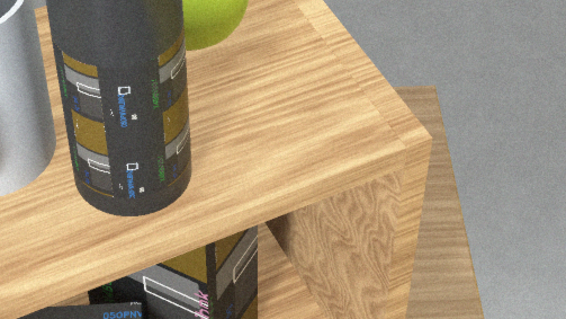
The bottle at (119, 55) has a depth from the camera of 57 centimeters.
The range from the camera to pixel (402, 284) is 80 centimeters.
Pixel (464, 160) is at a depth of 223 centimeters.
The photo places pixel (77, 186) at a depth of 67 centimeters.
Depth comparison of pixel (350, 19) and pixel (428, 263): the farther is pixel (350, 19).
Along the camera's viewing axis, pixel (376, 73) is 73 centimeters out.
